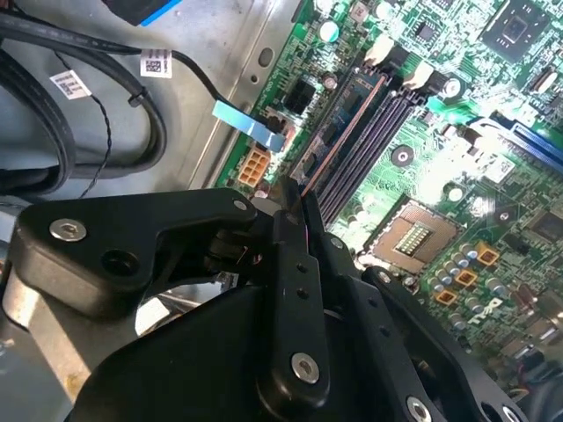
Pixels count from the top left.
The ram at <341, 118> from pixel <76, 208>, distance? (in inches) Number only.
5.0
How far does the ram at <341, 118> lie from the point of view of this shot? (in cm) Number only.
16.8
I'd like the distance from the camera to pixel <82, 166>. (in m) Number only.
0.183
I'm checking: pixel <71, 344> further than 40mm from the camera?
Yes
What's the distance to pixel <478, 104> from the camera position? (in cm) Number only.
16.9
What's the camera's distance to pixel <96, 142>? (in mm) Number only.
191
